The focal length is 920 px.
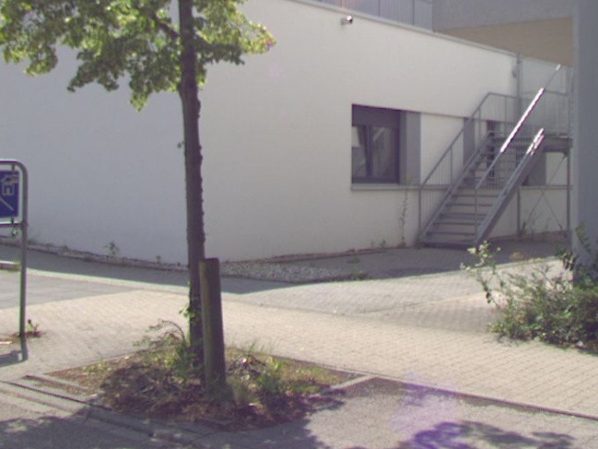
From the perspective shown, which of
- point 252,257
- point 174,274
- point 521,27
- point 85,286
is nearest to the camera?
point 521,27

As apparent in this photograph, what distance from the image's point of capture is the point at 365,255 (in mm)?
16876

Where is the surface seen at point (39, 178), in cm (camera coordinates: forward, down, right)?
(1625, -80, -462)

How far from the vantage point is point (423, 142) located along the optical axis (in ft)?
63.2

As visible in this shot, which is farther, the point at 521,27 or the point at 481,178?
the point at 481,178

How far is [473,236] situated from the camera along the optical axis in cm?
1835

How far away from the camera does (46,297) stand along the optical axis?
36.1ft

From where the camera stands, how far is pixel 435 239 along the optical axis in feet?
64.0

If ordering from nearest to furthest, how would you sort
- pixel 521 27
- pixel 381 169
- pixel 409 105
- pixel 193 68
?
pixel 193 68 < pixel 521 27 < pixel 409 105 < pixel 381 169

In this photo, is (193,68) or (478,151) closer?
(193,68)

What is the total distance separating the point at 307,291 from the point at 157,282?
2.11m

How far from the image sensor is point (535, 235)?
71.1ft

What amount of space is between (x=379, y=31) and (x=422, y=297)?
25.5ft

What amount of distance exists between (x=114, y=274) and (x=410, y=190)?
734 cm

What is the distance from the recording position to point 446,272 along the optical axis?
15.0 meters

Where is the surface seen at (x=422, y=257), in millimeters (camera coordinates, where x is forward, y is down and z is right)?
(17242, 574, 2304)

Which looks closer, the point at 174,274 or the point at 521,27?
the point at 521,27

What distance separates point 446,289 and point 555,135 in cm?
1070

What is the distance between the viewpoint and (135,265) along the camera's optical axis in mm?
14455

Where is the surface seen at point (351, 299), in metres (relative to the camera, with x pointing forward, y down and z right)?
(10.88, 0.84, 0.61)

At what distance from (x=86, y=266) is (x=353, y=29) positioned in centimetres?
660

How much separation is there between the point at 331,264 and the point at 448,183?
5566 millimetres

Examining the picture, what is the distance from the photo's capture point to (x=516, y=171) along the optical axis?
63.8 ft
